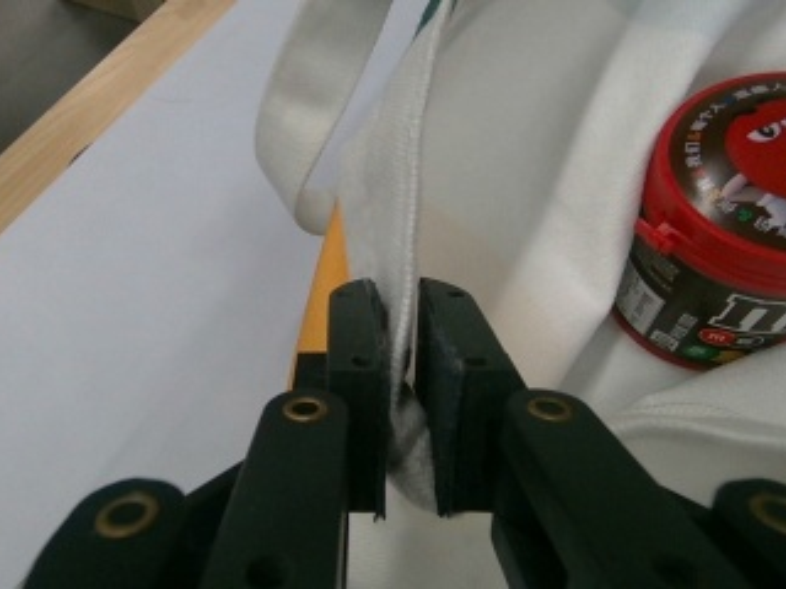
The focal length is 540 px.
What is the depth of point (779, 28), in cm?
18.6
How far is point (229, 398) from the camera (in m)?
0.218
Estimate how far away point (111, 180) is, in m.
0.300
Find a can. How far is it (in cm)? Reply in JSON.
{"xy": [745, 261], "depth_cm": 13.0}
